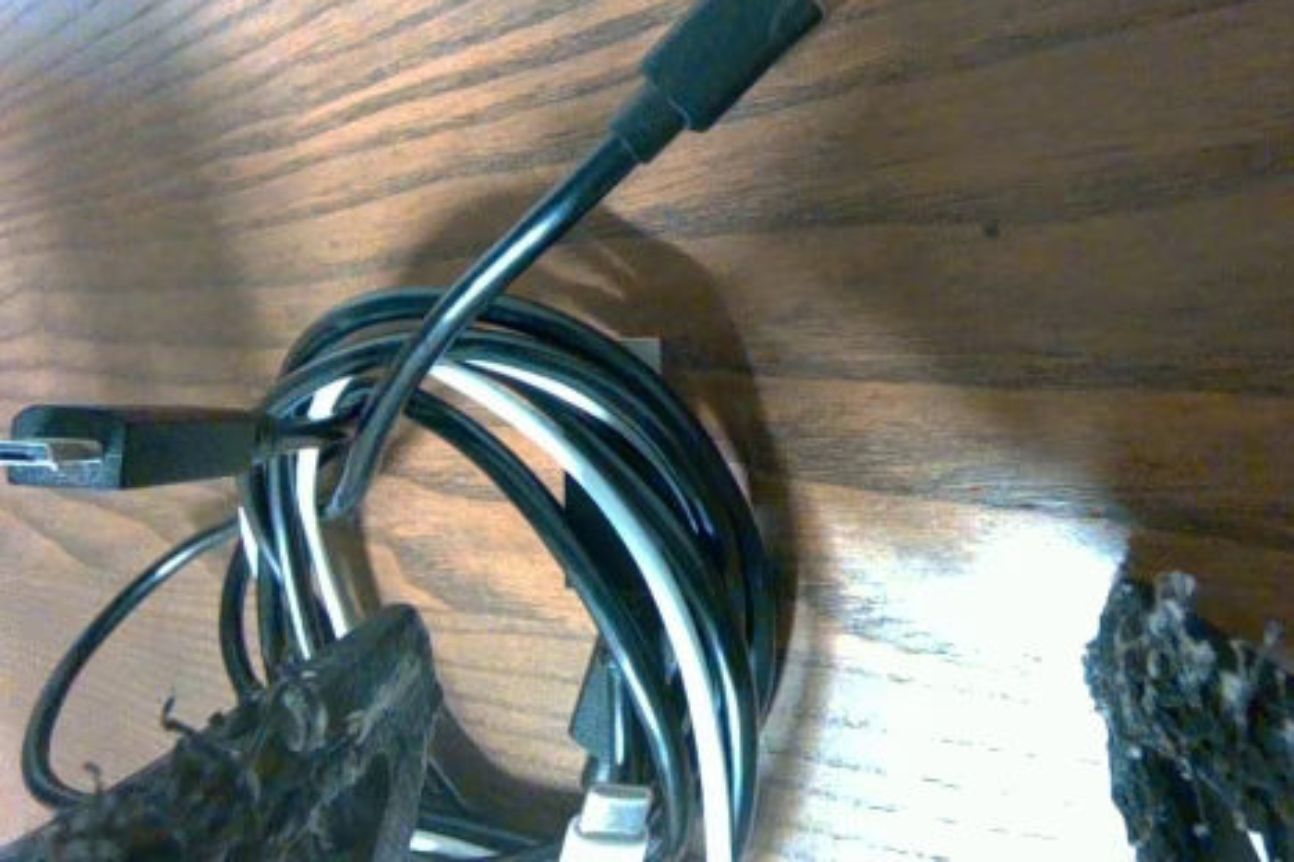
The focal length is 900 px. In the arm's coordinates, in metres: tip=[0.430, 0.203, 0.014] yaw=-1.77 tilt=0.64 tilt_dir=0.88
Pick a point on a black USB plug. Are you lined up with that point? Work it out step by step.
Black USB plug: pixel (73, 447)
Going straight down, the gripper lands at: (849, 610)
Offset right in the picture: about -0.091 m
Offset up in the picture: about 0.018 m
Picture right, in the arm's axes = (cos(yaw), sin(yaw)) = (cos(-1.77), sin(-1.77)) = (-0.198, -0.980)
Picture up, in the arm's axes = (-sin(yaw), cos(yaw)) = (0.980, -0.198)
Move = offset right * picture right + offset up * picture up = -0.091 * (-0.198, -0.980) + 0.018 * (0.980, -0.198) = (0.036, 0.086) m
Target = tip + move = (0.430, 0.203) + (0.036, 0.086) = (0.466, 0.289) m
Length of the move = sqrt(0.036^2 + 0.086^2) = 0.093 m
Lined up (within 0.02 m)? 0.093 >= 0.02, so no
